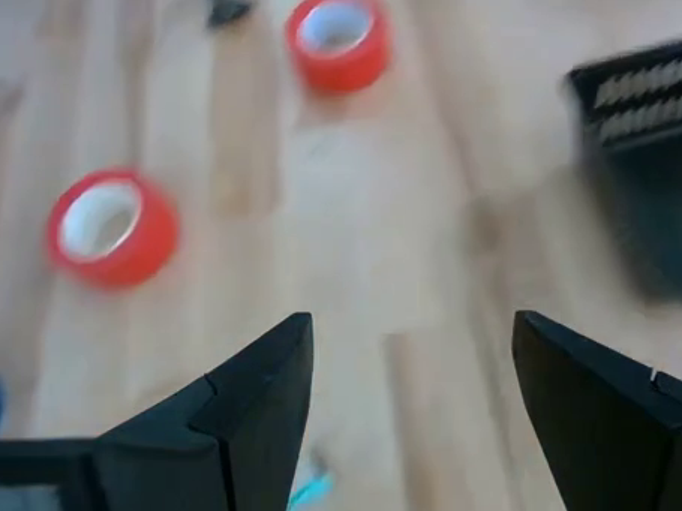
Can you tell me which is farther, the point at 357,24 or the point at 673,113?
the point at 357,24

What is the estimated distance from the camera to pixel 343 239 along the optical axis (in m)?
0.26

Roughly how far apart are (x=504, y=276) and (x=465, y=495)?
0.10 metres

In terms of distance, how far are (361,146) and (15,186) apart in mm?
217

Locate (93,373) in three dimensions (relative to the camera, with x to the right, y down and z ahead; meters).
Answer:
(-0.123, 0.059, 0.253)

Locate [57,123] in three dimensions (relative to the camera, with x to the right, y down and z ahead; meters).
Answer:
(-0.184, -0.086, 0.332)

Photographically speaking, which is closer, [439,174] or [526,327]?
[526,327]

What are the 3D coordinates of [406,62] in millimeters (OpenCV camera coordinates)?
(41, -118, 296)

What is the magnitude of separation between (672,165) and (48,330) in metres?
0.33

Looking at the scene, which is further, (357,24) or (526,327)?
(357,24)

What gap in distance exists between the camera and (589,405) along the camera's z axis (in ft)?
0.24

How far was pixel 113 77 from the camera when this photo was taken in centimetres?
34.0

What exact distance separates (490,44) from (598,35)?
0.06 m

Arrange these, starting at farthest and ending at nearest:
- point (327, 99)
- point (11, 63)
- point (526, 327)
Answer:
point (11, 63)
point (327, 99)
point (526, 327)

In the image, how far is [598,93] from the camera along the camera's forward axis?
21.3cm

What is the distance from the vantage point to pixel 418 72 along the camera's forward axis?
0.953 ft

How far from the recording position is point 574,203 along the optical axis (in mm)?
238

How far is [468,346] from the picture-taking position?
0.723 feet

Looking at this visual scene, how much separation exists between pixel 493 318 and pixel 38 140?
1.000 ft

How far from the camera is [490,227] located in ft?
0.79

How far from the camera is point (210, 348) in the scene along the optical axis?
0.807 feet

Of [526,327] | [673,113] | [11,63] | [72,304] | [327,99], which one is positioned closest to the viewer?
[526,327]

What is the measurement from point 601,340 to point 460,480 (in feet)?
0.28
